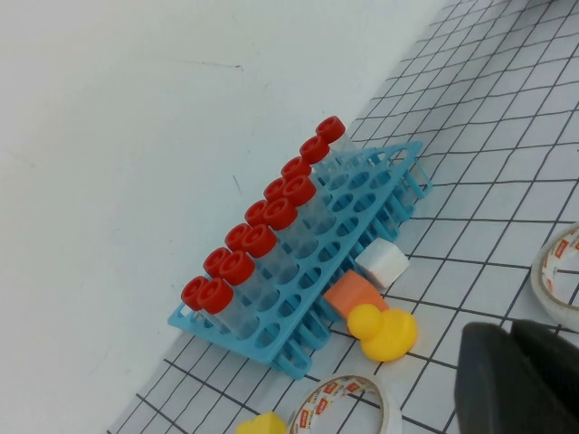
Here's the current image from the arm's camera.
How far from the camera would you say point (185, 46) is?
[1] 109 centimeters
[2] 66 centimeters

[2] 66 centimeters

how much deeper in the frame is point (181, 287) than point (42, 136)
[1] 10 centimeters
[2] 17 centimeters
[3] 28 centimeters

[1] 10 centimeters

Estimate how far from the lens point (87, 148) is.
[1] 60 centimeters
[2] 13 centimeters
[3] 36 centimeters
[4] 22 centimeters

[1] 60 centimeters

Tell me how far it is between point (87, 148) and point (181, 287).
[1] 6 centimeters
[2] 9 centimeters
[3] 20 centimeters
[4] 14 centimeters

[3] 20 centimeters

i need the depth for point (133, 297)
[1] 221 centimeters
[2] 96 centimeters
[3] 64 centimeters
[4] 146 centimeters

[3] 64 centimeters

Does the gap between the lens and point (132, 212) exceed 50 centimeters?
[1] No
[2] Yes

[2] Yes

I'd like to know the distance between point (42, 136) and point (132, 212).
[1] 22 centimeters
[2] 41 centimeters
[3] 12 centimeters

[3] 12 centimeters

